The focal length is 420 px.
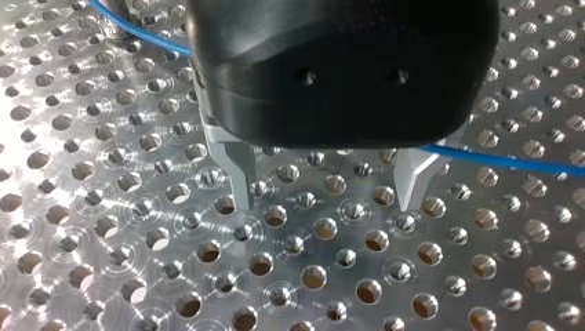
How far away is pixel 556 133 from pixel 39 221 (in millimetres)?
219

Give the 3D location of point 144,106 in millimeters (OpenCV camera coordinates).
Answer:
(-68, -32, 188)

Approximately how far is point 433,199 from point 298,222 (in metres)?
0.056

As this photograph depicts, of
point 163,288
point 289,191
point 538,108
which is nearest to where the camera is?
point 163,288

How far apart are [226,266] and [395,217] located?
0.067 meters

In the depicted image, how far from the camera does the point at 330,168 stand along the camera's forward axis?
175 mm

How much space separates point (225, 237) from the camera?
15.8 cm

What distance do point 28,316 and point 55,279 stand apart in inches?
0.56

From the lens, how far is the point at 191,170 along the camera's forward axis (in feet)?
0.565

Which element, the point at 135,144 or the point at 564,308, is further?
the point at 135,144

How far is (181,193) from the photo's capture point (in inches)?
6.69

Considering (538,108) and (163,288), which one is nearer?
(163,288)

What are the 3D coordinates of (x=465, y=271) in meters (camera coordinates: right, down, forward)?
(0.062, 0.034, 0.155)

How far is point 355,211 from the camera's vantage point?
16.7cm

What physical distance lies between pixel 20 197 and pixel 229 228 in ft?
0.273

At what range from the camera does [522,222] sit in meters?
0.166

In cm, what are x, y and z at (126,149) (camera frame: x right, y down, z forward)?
(-7.2, -1.2, 17.6)

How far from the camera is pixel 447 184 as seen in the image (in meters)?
0.173

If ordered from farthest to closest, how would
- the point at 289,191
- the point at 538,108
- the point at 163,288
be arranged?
1. the point at 538,108
2. the point at 289,191
3. the point at 163,288

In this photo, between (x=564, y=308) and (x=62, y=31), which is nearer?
(x=564, y=308)

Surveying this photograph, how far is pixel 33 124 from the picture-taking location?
0.594 ft

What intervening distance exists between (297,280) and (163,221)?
0.056 m

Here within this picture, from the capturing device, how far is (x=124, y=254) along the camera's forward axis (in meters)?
0.154
